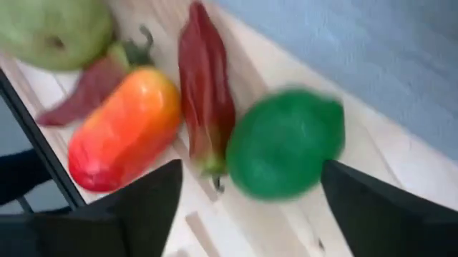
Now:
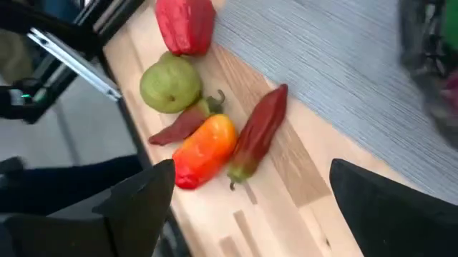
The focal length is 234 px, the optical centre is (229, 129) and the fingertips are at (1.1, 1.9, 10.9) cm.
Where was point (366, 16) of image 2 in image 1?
out of view
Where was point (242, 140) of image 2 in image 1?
[190, 107]
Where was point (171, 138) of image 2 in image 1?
[73, 114]
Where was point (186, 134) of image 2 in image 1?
[96, 105]
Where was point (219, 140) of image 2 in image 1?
[149, 110]
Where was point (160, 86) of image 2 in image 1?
[25, 15]
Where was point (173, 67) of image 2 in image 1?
out of view
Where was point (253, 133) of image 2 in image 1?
[198, 89]
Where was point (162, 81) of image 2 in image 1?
[26, 6]
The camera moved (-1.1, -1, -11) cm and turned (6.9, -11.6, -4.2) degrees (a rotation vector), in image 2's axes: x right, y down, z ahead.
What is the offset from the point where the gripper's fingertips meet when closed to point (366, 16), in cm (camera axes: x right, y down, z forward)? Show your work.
In image 1: out of view, so can't triangulate
Estimated depth: about 24.7 cm
Right of the camera: about 14.6 cm
Down from the camera: about -12.1 cm
From the fingertips = (right, down, depth) - fingertips = (14.6, -12.1, 24.7) - (1.1, 1.9, 10.9) = (13.5, -14.0, 13.8) cm
If I closed now, would that point be between the fingertips? no
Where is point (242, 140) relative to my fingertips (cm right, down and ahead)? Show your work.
In image 1: (190, 107)
Lens distortion: small
With the camera's turn undone = (190, 107) rotated by (-6.9, 11.6, 4.2) degrees = (238, 134)
Parallax in y = 134 - 140 = -6 px, too small to triangulate
Estimated depth: about 28.8 cm
Right of the camera = (x - centre x) * depth / focal length = (242 - 229) * 28.8 / 234 = 1.6 cm
Down from the camera = (y - centre y) * depth / focal length = (140 - 129) * 28.8 / 234 = 1.4 cm
From the fingertips = (right, down, depth) - fingertips = (1.6, 1.4, 28.8) - (1.1, 1.9, 10.9) = (0.5, -0.5, 17.9) cm
If I closed now, would that point be between the fingertips? no
